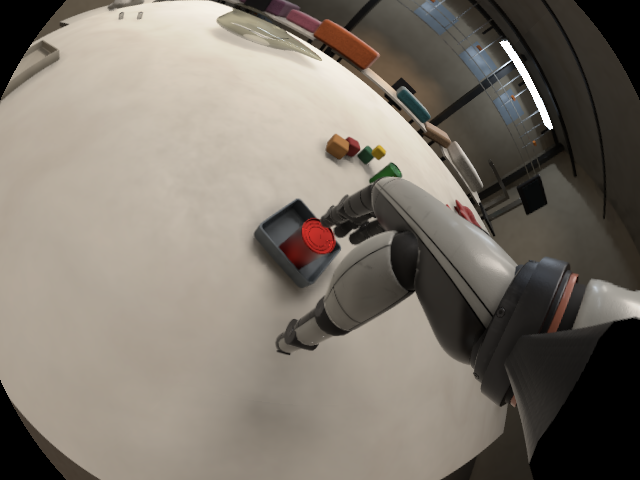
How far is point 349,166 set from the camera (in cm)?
66.0

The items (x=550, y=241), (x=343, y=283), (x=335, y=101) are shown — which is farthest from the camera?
(x=550, y=241)

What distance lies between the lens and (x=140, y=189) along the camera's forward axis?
0.897 feet

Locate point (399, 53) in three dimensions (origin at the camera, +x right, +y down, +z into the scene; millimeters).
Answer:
(2070, -4855, 3669)

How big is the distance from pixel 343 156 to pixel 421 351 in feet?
2.12

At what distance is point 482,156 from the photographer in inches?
193.01

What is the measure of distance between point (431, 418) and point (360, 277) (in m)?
0.73

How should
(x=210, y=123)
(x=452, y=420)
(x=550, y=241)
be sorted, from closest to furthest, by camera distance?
1. (x=210, y=123)
2. (x=452, y=420)
3. (x=550, y=241)

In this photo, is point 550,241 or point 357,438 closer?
point 357,438

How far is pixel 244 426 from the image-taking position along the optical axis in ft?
0.74

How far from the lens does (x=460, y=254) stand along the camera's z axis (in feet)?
0.24

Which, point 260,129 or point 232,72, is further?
point 232,72

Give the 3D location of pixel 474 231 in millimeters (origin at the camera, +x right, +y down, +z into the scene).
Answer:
(70, -4, 78)

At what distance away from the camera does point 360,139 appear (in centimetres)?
80.7

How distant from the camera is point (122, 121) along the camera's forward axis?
271 mm

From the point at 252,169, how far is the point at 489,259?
459mm

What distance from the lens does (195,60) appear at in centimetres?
46.5

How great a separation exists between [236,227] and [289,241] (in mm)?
106

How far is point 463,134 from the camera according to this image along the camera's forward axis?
15.432 feet

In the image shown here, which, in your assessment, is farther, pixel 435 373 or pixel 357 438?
pixel 435 373

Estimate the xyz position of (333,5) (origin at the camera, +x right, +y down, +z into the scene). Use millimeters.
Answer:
(350, -6088, 2981)

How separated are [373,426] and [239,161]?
0.68 meters

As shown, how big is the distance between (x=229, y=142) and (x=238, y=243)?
0.833 feet
